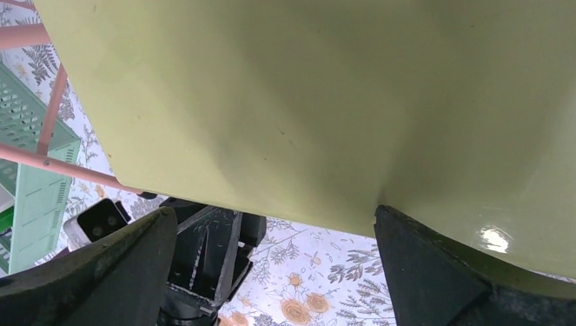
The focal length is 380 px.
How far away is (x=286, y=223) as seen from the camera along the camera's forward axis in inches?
16.75

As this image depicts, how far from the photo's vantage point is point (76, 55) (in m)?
0.184

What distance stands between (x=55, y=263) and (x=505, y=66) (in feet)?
0.429

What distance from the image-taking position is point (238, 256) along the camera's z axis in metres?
0.318

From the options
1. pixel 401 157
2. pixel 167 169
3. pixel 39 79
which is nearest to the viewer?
pixel 401 157

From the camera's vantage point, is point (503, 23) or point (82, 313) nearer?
point (82, 313)

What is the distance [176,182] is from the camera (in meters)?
0.199

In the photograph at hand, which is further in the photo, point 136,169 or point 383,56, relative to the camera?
point 136,169

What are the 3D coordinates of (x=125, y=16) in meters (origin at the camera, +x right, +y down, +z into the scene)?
(-0.070, -0.063, 0.160)

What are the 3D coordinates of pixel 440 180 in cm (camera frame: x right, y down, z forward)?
(5.3, 0.6, 13.2)

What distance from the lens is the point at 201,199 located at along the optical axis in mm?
198

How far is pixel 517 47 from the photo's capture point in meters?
0.105

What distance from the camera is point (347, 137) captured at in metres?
0.142

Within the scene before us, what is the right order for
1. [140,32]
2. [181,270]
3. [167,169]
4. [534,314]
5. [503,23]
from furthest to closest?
[181,270] → [167,169] → [140,32] → [503,23] → [534,314]

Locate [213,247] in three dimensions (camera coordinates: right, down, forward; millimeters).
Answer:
(-53, 60, 265)

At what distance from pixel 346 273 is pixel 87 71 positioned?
1.076ft

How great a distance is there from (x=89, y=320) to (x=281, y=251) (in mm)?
376

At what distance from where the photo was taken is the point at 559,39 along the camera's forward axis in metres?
0.102

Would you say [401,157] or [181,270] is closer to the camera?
[401,157]

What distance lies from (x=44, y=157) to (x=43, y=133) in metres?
0.029

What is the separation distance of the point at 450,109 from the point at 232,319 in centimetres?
51.2

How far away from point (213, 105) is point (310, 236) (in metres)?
0.280

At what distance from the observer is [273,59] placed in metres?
0.142
